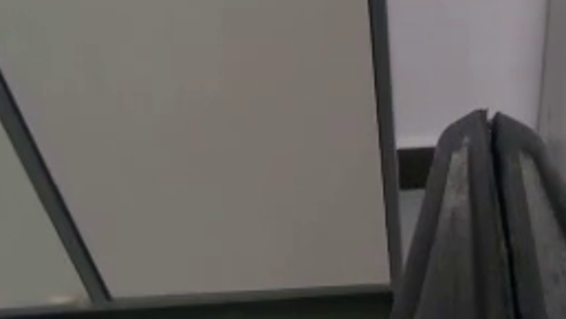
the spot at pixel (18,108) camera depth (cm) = 45.6
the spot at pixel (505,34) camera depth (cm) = 64.3
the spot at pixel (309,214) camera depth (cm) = 48.4
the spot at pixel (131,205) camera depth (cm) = 49.2
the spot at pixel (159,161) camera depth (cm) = 46.7
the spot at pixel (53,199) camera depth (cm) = 49.4
